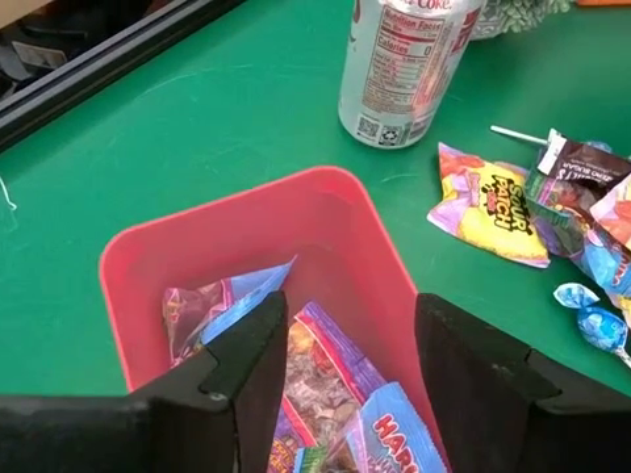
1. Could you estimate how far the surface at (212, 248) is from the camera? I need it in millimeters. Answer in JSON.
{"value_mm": 221}
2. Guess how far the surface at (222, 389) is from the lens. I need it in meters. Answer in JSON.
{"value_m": 0.06}
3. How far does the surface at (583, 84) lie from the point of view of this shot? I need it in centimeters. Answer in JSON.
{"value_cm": 34}
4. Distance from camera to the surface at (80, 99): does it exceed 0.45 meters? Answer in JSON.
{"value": false}
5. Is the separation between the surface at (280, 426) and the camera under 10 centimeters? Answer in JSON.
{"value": false}
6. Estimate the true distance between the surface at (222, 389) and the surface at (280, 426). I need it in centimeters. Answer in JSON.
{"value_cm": 17}
